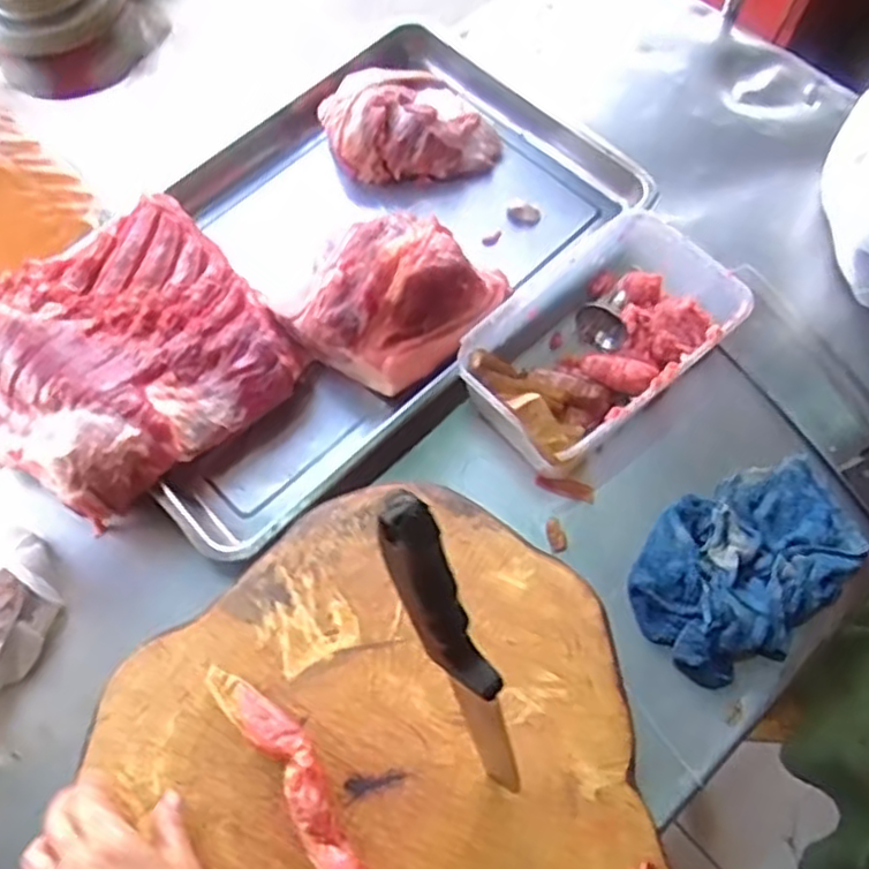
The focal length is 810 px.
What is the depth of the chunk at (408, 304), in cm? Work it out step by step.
Edges: (451, 231), (335, 369)
Physical size ≈ 17.6 cm
Apparent size = √((451 - 335)² + (369 - 231)²) = 180 px
Depth = focal length · physical size / apparent size = 810 · 17.6 / 180 = 79.2 cm
